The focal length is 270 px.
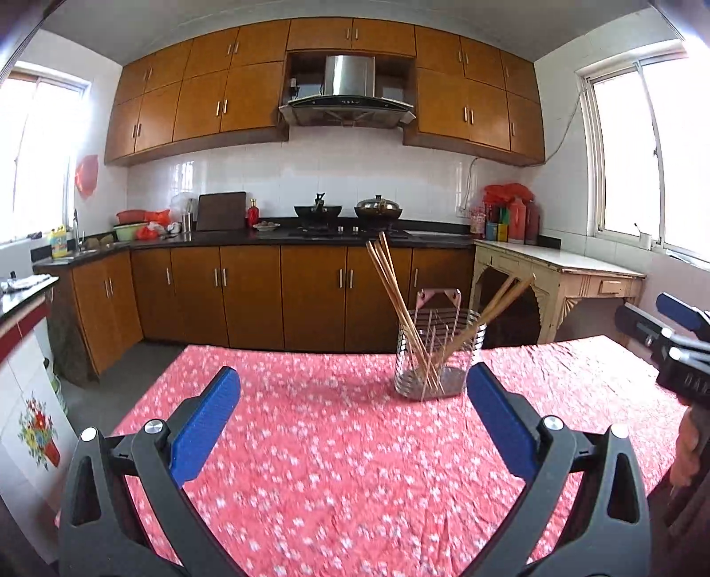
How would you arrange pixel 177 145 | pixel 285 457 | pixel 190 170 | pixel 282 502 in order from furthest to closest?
pixel 190 170
pixel 177 145
pixel 285 457
pixel 282 502

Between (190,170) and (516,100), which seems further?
(190,170)

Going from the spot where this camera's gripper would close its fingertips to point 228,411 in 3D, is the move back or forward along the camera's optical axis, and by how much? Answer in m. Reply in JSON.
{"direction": "back", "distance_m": 0.033}

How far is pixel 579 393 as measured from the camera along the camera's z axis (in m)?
0.375

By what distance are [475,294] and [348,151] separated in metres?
1.348

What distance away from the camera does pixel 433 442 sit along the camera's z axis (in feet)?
1.044

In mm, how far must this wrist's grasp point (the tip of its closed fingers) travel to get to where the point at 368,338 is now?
1559

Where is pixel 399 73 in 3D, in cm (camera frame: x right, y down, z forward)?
(35.1, -166.4, 162.5)

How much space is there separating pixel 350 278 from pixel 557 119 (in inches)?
77.83

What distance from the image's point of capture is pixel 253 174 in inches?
73.07

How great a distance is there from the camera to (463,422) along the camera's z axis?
0.353 metres

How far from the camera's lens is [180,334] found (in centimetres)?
158.0

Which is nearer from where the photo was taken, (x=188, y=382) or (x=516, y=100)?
(x=188, y=382)

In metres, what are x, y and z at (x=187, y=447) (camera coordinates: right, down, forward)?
(-0.053, 0.050, 0.064)

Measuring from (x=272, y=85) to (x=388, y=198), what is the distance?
46.58 inches

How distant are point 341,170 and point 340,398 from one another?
1817mm

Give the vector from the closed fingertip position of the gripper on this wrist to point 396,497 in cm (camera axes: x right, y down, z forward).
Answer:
(4.6, 19.4, 10.3)

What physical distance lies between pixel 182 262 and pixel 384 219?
129.6 centimetres

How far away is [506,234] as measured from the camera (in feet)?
6.018

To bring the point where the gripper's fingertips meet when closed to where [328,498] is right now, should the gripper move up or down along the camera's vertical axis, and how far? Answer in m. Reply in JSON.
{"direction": "down", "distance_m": 0.191}

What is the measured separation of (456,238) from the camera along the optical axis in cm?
177.2

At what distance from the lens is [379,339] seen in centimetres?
167.0

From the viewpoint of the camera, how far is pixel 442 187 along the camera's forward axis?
1.976 meters

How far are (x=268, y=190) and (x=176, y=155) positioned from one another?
939 millimetres

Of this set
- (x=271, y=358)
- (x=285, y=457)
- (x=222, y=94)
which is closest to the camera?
(x=285, y=457)

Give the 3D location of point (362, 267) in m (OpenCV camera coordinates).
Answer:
(0.047, -0.117, 1.530)
